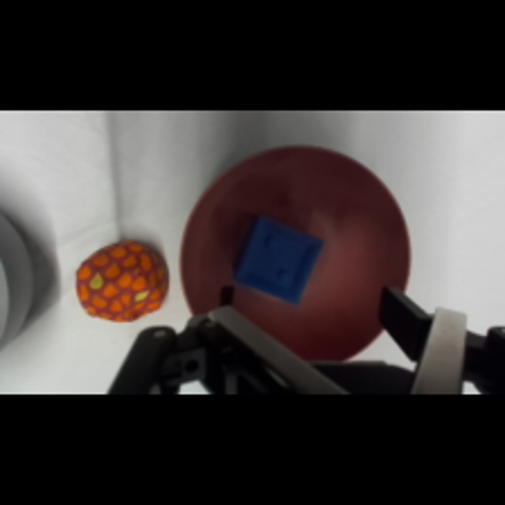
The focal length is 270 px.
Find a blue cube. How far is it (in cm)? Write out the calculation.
Location: (278, 260)
Edges: (245, 247), (309, 274)
Size in pixels = sqrt((309 - 245)^2 + (274 - 247)^2) = 69 px
Actual size: about 5.7 cm
Depth = focal length * actual size / size in pixels = 270 * 5.7 / 69 = 22.3 cm
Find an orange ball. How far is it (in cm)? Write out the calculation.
Location: (122, 280)
Edges: (122, 242), (122, 321)
Size in pixels = 321 - 242 = 79 px
Actual size: about 6.4 cm
Depth = focal length * actual size / size in pixels = 270 * 6.4 / 79 = 21.9 cm
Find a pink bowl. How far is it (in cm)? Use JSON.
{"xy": [366, 226], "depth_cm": 23.0}
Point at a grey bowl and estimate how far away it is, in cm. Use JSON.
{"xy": [16, 282], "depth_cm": 20.7}
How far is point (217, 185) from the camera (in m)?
0.196
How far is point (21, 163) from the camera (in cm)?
23.8
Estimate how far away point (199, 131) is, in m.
0.243
